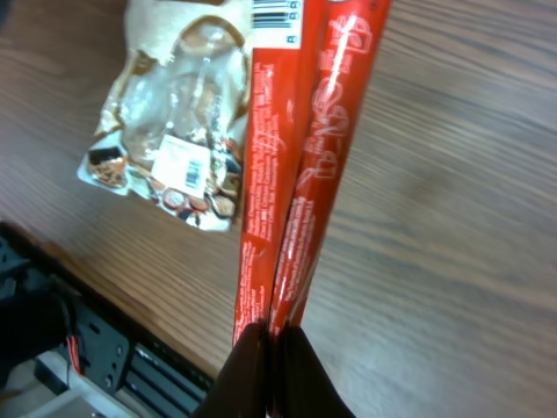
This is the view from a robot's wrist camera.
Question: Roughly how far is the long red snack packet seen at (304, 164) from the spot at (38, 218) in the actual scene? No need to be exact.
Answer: I get 18 inches.

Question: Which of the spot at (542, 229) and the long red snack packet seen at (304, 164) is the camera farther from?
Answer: Probably the spot at (542, 229).

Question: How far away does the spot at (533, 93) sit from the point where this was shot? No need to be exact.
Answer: The spot at (533, 93) sits about 9 inches away.

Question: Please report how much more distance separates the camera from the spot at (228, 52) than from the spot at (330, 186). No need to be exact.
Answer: Something like 8 inches.

